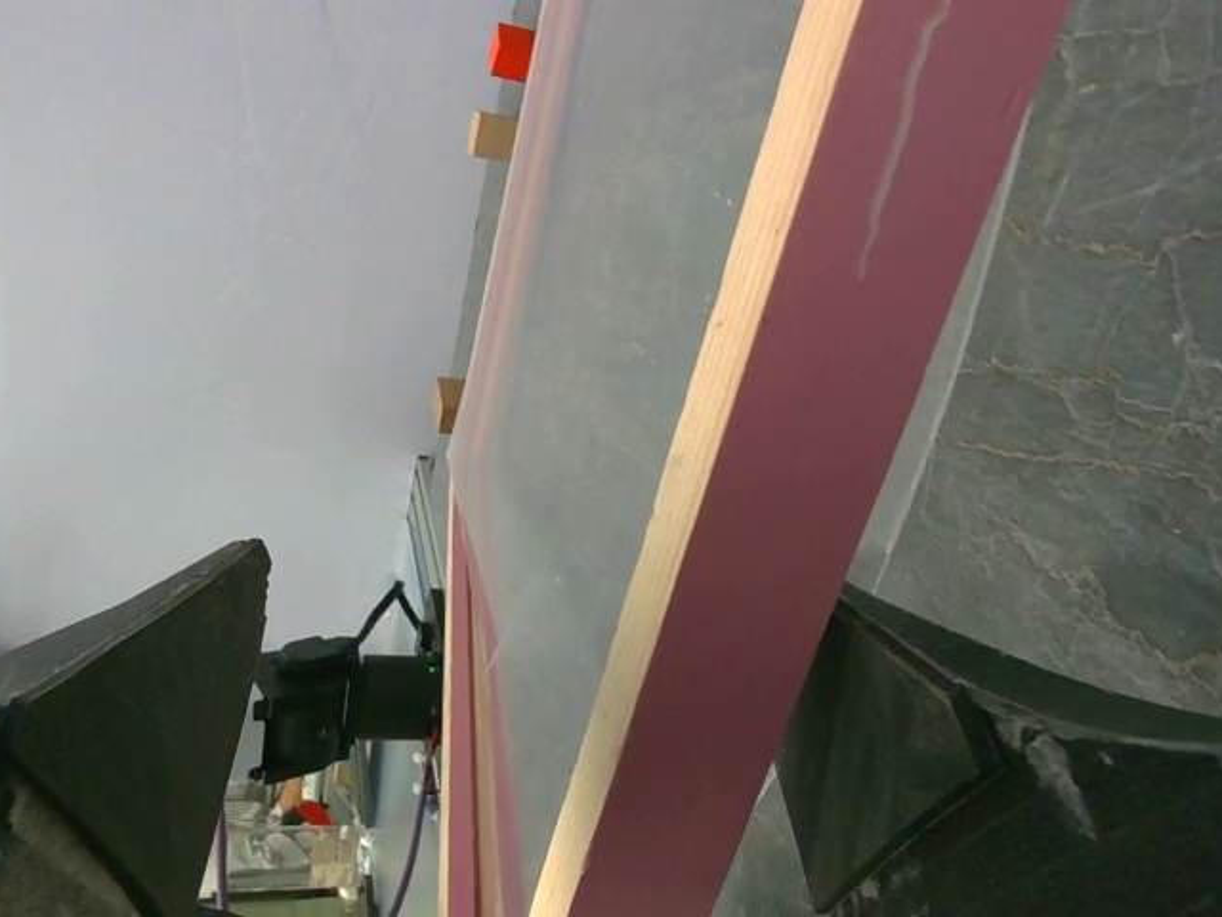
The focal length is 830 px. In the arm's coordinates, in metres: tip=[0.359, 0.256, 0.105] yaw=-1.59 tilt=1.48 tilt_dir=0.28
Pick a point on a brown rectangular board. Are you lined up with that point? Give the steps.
Brown rectangular board: at (909, 71)
Going straight down, the gripper lands at: (936, 590)
Error right in the picture ≈ 0.094 m (as if seen from straight overhead; perspective puts the point's pixel left of the landing spot)
Error up in the picture ≈ 0.025 m
Picture right, in the arm's axes = (cos(yaw), sin(yaw)) = (cos(-1.59), sin(-1.59)) = (-0.019, -1.000)
Picture up, in the arm's axes = (-sin(yaw), cos(yaw)) = (1.000, -0.019)
Move = error right × picture right + error up × picture up = 0.094 × (-0.019, -1.000) + 0.025 × (1.000, -0.019) = (0.023, -0.094) m
New position = tip + move = (0.359, 0.256) + (0.023, -0.094) = (0.382, 0.162) m
Distance to move = √(0.023² + (-0.094)²) = 0.097 m
Lined up (within 0.02 m)? 0.097 ≥ 0.02, so no
